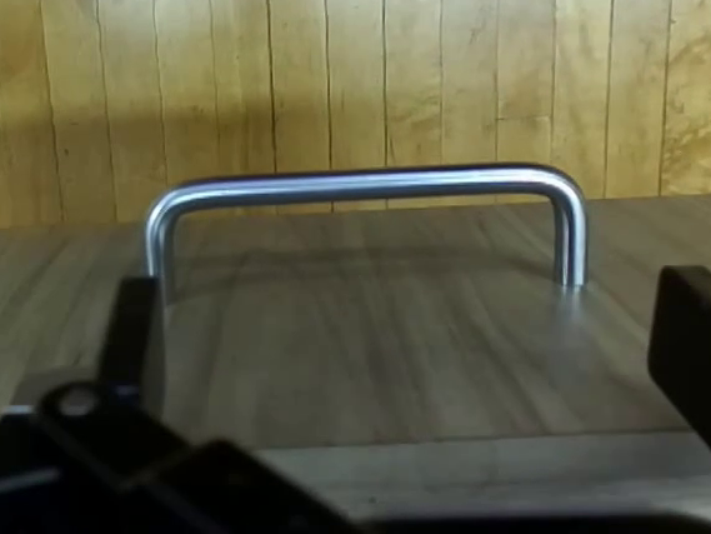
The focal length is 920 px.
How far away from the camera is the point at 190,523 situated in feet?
0.289

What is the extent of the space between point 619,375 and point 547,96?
84.6 cm

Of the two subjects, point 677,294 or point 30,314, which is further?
point 30,314

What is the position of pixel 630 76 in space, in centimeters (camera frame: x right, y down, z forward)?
(28.4, -20.1, 99.8)

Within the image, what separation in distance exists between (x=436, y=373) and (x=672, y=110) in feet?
2.976

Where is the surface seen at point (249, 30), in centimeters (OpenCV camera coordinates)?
(-11.1, -24.6, 93.7)

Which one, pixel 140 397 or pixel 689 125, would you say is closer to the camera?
pixel 140 397

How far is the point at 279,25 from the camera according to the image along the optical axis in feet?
3.081

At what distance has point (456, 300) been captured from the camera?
8.87 inches

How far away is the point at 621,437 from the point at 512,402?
0.019m

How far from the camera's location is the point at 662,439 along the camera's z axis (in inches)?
6.50

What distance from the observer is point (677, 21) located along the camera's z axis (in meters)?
0.985

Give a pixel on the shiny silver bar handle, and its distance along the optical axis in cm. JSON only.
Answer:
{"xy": [367, 188], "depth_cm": 22.0}

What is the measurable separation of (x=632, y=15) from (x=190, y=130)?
47.3 centimetres

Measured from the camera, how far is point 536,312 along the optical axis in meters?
0.218

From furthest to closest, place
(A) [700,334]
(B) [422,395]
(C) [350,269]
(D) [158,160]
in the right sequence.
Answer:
(D) [158,160], (C) [350,269], (B) [422,395], (A) [700,334]

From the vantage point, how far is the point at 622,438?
16.4cm

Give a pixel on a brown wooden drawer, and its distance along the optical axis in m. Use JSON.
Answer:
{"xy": [361, 378], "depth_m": 0.184}

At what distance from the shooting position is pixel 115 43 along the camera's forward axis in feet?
3.032
